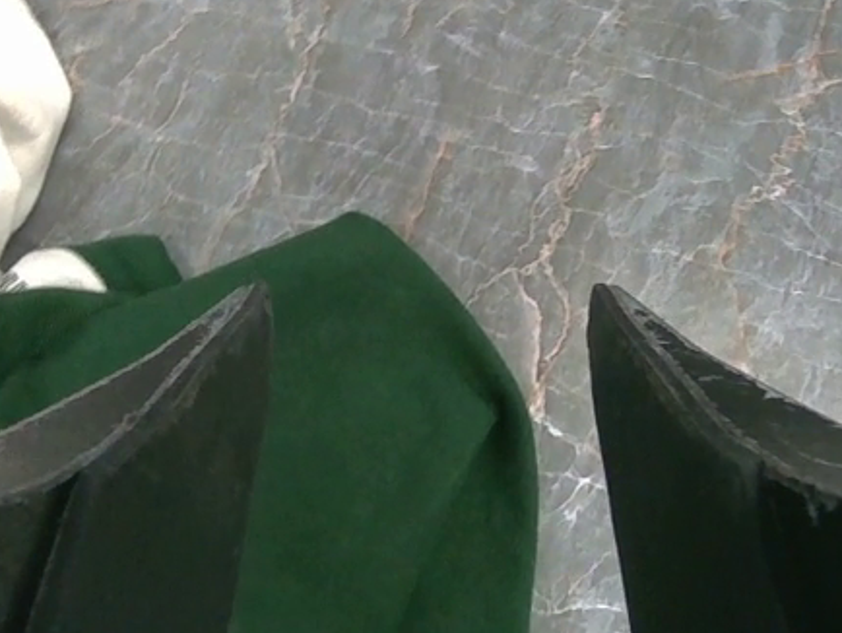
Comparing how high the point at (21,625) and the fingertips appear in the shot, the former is lower.
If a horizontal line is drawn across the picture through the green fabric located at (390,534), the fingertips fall above it.
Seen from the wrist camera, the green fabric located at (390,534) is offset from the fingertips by 1.0 cm to the left.
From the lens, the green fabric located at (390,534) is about 19.2 cm away.
